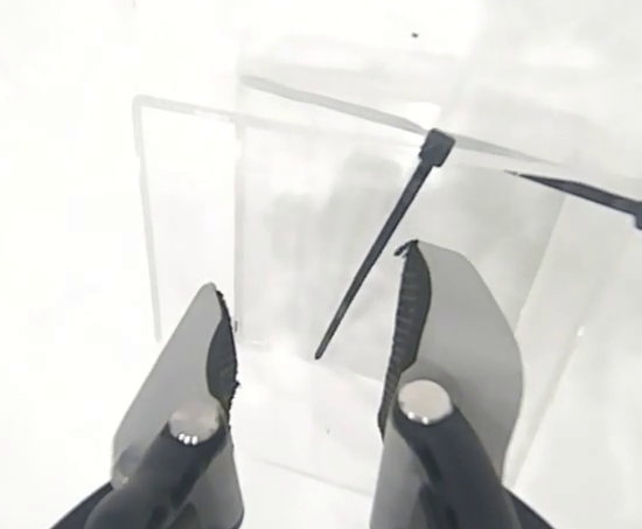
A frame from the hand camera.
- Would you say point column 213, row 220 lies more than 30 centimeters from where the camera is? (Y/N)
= N
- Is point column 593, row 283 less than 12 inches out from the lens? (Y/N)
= Y
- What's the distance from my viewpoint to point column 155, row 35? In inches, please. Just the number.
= 5.4
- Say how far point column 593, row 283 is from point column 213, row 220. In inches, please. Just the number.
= 4.2
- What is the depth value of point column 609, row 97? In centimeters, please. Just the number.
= 11.7
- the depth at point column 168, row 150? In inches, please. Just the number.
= 6.0
